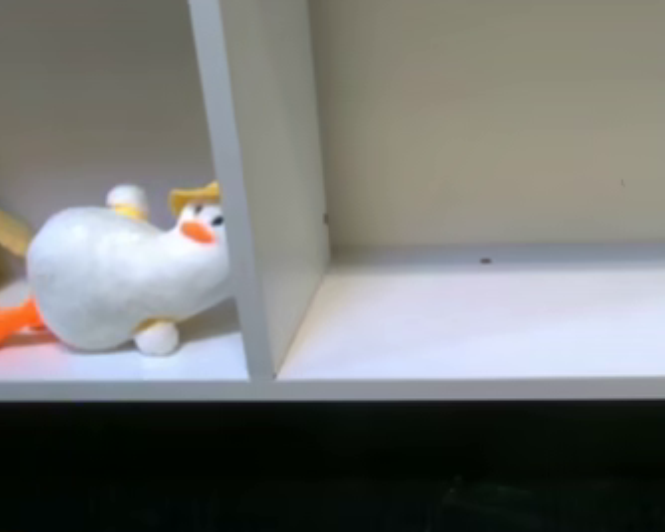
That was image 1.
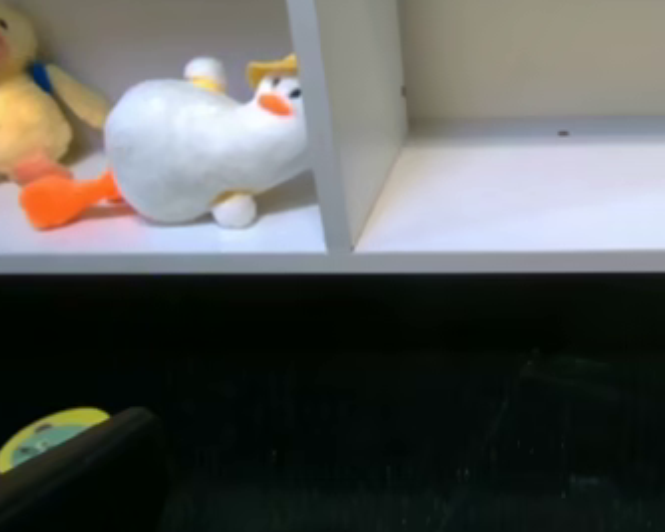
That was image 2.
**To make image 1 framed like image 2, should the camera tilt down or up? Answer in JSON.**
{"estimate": "down"}

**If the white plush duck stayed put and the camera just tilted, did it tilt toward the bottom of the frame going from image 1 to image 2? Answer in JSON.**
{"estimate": "yes"}

